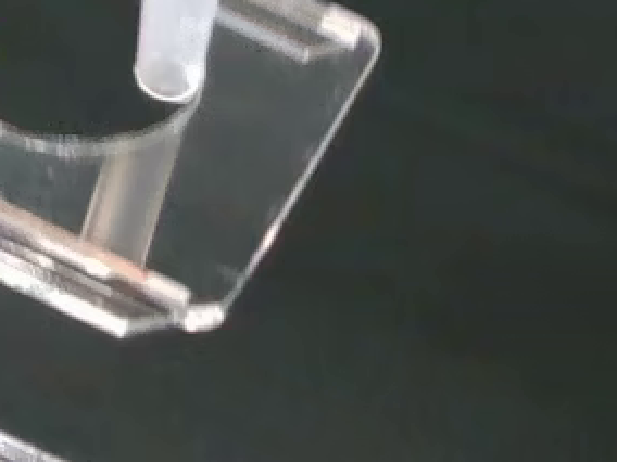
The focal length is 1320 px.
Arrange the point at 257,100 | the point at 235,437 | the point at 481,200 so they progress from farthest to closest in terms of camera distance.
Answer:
the point at 481,200 > the point at 235,437 > the point at 257,100

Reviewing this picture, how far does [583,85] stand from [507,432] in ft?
0.649

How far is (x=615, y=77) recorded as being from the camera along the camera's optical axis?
1.895 feet

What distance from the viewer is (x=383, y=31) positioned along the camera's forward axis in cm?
55.2

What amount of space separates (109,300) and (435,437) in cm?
25.0

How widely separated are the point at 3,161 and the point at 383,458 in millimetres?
239

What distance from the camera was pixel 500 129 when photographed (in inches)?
20.90

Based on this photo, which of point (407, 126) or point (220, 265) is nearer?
point (220, 265)

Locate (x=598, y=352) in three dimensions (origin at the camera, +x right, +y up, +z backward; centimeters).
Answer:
(10.2, -4.3, -46.1)

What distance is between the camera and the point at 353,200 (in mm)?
479

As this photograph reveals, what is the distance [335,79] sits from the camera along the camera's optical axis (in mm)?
220

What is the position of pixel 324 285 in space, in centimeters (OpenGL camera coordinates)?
(0.5, -1.8, -44.6)

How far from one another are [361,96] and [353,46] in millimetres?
294

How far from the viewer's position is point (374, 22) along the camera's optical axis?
0.554 metres

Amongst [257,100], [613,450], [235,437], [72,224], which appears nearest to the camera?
[72,224]

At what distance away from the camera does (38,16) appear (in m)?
0.497

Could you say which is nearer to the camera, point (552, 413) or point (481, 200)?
point (552, 413)

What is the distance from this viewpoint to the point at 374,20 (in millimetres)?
556

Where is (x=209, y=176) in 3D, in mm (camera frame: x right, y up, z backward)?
(-14, 8, -197)

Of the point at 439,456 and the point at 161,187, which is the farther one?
the point at 439,456

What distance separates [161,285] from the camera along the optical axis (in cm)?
18.1

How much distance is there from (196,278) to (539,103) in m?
0.388
